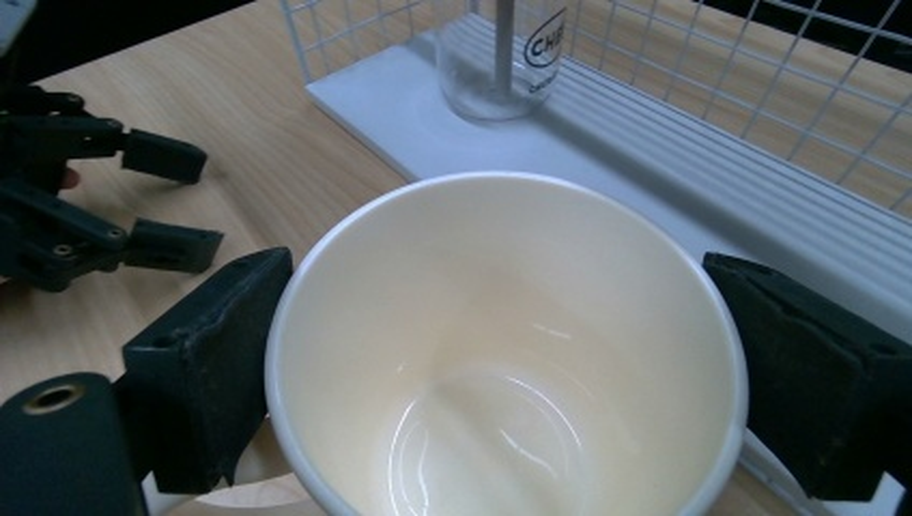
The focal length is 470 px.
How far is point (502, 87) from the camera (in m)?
0.254
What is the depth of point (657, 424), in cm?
9.2
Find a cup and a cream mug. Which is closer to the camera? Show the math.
Cup: pixel (497, 35), depth ≈ 23.0 cm
Cream mug: pixel (508, 377), depth ≈ 13.3 cm
Compare the depths: 13.3 < 23.0
Closer: cream mug
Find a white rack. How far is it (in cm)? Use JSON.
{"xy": [730, 123], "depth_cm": 28.2}
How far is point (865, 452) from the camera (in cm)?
6.5
